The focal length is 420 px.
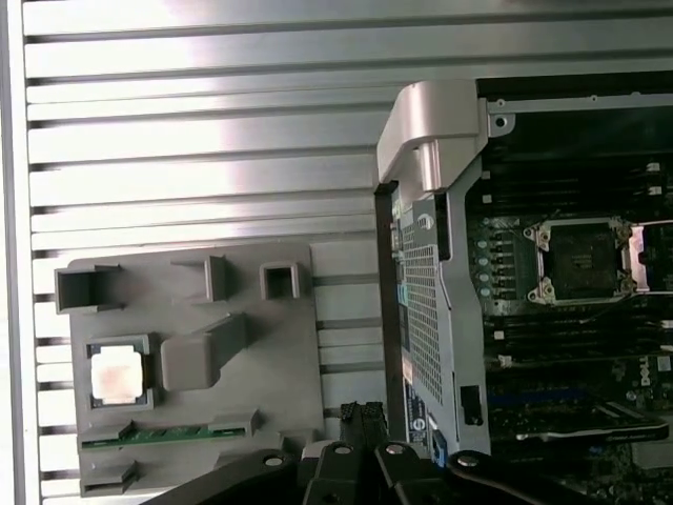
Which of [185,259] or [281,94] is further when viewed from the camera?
[281,94]

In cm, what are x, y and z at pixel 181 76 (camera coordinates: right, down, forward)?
(-14.1, -16.6, 38.1)

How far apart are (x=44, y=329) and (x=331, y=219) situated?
277mm

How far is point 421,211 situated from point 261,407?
23.9 cm

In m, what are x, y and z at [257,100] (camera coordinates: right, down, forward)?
(-0.071, -0.143, 0.382)

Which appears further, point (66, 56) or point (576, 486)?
point (66, 56)

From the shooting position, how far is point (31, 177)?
0.376 meters

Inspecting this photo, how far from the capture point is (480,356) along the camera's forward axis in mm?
209

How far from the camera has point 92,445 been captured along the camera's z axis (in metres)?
0.341

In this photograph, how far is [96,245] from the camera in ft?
1.232

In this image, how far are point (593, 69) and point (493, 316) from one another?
0.826 feet

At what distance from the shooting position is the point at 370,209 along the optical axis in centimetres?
38.1

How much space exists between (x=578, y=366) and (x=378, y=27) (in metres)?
0.354

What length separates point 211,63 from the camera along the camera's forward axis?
38.2cm

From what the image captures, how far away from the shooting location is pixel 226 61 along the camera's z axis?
1.255 ft

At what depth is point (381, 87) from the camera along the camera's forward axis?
1.259 ft

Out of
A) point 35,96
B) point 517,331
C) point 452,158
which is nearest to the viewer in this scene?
point 452,158

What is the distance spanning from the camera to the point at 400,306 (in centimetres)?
35.2

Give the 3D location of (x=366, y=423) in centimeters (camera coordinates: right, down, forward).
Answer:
(1.1, 5.7, 14.4)

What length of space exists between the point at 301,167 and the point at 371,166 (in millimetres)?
64

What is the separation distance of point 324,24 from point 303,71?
48 millimetres

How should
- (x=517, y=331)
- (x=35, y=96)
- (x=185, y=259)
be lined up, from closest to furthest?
1. (x=185, y=259)
2. (x=517, y=331)
3. (x=35, y=96)
